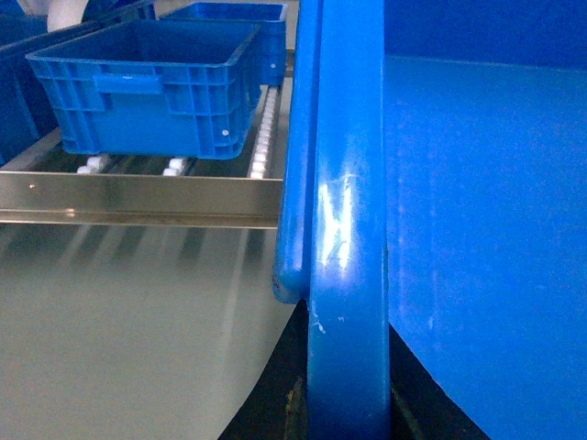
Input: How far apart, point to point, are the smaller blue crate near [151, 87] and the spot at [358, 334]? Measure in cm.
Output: 63.0
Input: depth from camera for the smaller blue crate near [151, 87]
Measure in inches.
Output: 23.2
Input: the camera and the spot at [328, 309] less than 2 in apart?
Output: no
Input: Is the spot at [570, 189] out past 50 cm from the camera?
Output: no
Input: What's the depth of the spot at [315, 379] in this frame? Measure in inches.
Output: 2.6
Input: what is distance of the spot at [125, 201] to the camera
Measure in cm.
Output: 63.3
